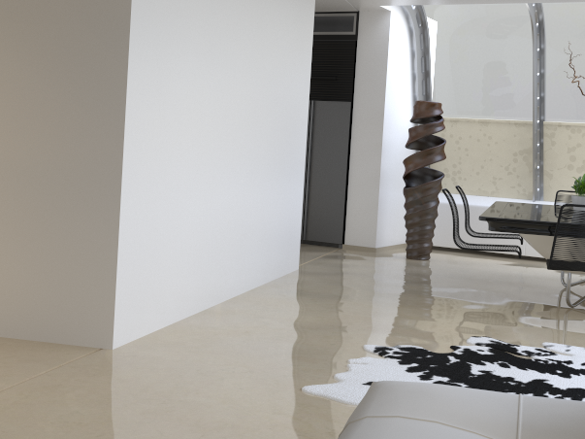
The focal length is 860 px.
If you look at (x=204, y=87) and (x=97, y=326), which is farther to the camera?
(x=204, y=87)

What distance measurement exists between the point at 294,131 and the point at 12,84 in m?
3.43

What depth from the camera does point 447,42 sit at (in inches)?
425

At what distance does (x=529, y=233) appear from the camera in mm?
6199

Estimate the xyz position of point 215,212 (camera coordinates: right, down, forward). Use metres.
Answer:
(-0.54, -0.05, 6.19)

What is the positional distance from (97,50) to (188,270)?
5.47ft

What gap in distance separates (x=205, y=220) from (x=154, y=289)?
0.84m

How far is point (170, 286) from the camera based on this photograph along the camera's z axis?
5526 millimetres

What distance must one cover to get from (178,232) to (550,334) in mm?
2612

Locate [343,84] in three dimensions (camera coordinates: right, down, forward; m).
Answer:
(0.63, -1.65, 10.49)

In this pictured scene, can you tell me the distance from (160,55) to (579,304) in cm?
421

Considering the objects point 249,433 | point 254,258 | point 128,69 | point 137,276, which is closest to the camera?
point 249,433

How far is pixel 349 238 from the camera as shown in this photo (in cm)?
1052

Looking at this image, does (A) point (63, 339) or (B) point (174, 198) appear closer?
(A) point (63, 339)

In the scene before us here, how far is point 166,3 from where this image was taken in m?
5.11

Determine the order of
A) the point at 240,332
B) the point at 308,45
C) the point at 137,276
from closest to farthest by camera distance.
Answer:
the point at 137,276 < the point at 240,332 < the point at 308,45

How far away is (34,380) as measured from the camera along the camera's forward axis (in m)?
4.18

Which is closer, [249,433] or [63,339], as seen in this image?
[249,433]

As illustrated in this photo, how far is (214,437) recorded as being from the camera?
11.4 feet

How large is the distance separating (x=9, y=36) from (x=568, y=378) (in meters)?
3.62

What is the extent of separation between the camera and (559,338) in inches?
225

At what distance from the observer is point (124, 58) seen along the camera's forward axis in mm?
4727

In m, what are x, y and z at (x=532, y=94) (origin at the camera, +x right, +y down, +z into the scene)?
(2.98, -1.55, 10.47)
